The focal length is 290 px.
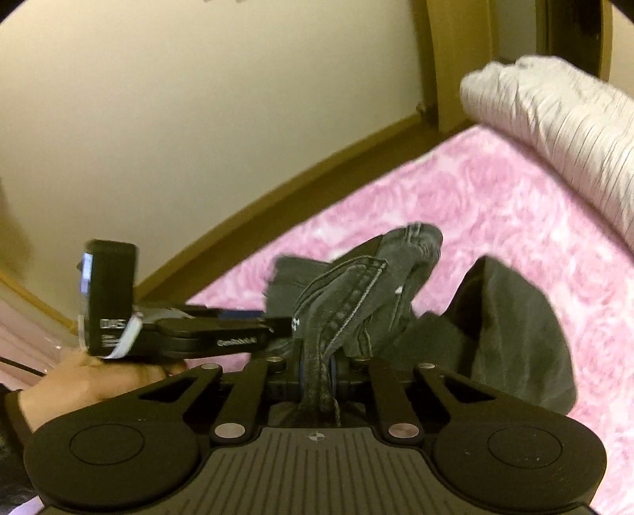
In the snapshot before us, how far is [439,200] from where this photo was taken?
0.428m

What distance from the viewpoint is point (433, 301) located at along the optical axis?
355 millimetres

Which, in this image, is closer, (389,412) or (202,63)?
(389,412)

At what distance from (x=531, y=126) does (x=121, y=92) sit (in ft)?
3.683

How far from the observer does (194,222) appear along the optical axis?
47.82 inches

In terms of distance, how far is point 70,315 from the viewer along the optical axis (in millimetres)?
1113

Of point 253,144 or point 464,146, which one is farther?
point 253,144

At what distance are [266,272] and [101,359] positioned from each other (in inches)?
10.35

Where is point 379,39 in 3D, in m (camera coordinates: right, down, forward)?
(0.300, -1.020, 0.967)

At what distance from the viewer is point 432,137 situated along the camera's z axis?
52.70 inches

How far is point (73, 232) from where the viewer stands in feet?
2.952

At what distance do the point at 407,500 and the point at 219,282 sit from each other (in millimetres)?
422

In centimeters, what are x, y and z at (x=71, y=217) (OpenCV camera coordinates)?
(-92.1, -21.8, 85.8)

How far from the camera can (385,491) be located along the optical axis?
0.040 metres

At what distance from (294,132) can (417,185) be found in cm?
86.4

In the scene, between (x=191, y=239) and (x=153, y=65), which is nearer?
(x=153, y=65)

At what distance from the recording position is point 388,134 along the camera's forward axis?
1370 millimetres

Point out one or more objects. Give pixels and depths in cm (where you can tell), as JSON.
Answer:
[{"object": "blanket", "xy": [515, 206], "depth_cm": 39.8}, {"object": "jeans", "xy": [396, 258]}, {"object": "bed", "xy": [489, 191], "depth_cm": 42.1}]
